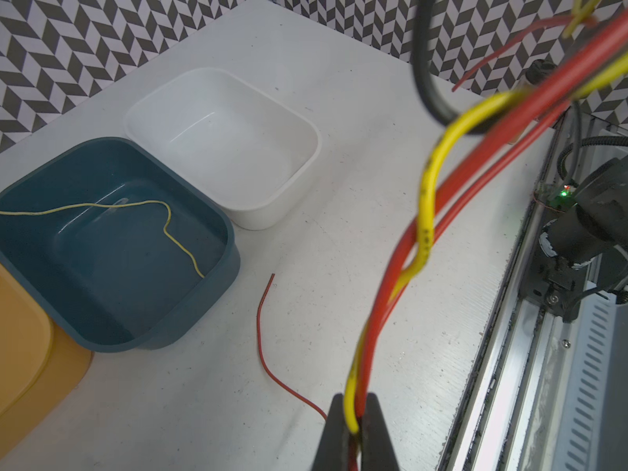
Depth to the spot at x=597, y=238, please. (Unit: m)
0.261 m.
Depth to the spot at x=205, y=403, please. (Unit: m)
0.284 m.
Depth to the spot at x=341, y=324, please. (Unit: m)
0.318 m.
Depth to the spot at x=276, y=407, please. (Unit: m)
0.276 m.
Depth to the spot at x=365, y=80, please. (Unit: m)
0.574 m.
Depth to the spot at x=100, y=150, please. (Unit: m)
0.392 m.
